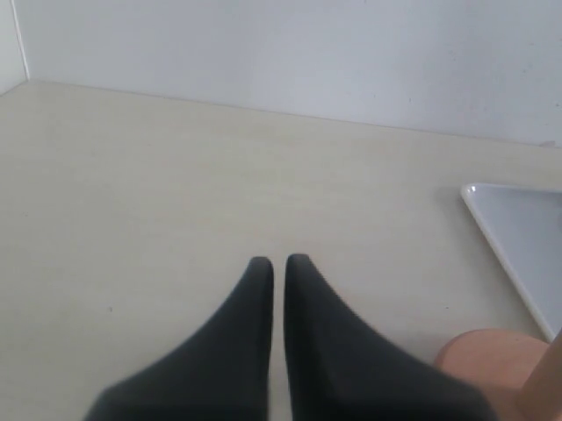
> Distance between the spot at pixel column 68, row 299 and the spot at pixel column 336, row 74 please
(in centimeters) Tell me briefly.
47.1 centimetres or so.
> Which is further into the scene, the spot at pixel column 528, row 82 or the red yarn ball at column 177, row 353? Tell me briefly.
I can't find the red yarn ball in this picture.
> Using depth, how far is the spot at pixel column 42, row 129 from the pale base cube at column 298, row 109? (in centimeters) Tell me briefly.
I don't see any pale base cube in this image.
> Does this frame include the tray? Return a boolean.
true
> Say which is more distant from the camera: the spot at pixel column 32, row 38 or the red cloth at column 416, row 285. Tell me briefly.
I don't see the red cloth anywhere in the frame.
